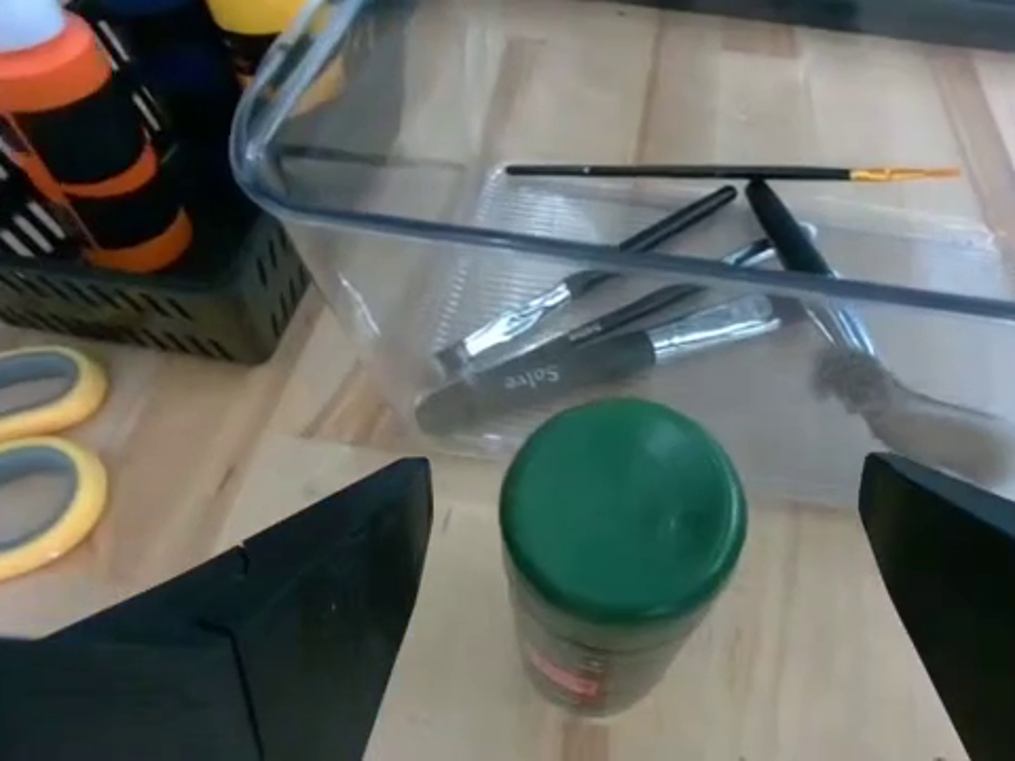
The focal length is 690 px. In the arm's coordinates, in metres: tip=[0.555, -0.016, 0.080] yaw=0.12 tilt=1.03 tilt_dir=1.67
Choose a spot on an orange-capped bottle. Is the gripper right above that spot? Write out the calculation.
Orange-capped bottle: pixel (26, 56)
Going straight down, the gripper lands at: (665, 491)
Gap right in the picture ≈ -0.156 m
Gap up in the picture ≈ 0.118 m
Picture right, in the arm's axes = (cos(yaw), sin(yaw)) = (cos(0.12), sin(0.12)) = (0.993, 0.120)
Picture up, in the arm's axes = (-sin(yaw), cos(yaw)) = (-0.120, 0.993)
Move = gap right × picture right + gap up × picture up = -0.156 × (0.993, 0.120) + 0.118 × (-0.120, 0.993) = (-0.169, 0.098) m
Target = tip + move = (0.555, -0.016) + (-0.169, 0.098) = (0.386, 0.082) m
Length of the move = √((-0.169)² + 0.098²) = 0.195 m
Lined up (within 0.02 m)? 0.195 ≥ 0.02, so no
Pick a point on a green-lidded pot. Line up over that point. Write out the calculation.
Green-lidded pot: pixel (624, 510)
Going straight down, the gripper lands at: (665, 491)
Gap right in the picture ≈ -0.008 m
Gap up in the picture ≈ -0.012 m
Picture right, in the arm's axes = (cos(yaw), sin(yaw)) = (cos(0.12), sin(0.12)) = (0.993, 0.120)
Picture up, in the arm's axes = (-sin(yaw), cos(yaw)) = (-0.120, 0.993)
Move = gap right × picture right + gap up × picture up = -0.008 × (0.993, 0.120) + (-0.012) × (-0.120, 0.993) = (-0.007, -0.013) m
Target = tip + move = (0.555, -0.016) + (-0.007, -0.013) = (0.548, -0.029) m
Length of the move = √((-0.007)² + (-0.013)²) = 0.015 m
Lined up to begin with (within 0.02 m)? 0.015 < 0.02, so yes
